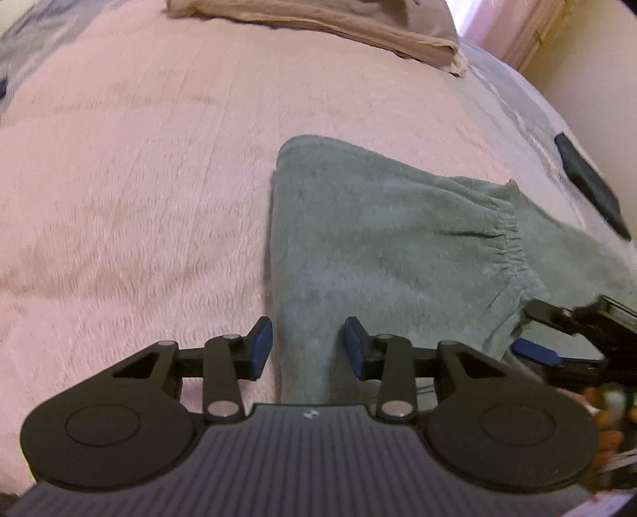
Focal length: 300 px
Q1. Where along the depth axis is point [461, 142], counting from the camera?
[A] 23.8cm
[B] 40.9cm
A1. B

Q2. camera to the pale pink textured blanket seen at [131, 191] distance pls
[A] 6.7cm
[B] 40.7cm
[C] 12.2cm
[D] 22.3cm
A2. D

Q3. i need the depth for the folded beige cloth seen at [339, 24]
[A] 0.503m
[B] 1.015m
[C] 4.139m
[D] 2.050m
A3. A

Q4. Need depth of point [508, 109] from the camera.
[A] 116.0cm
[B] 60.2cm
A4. B

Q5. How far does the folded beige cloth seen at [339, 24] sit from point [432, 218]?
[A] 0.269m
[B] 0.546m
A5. B

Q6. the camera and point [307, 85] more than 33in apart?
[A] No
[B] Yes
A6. A

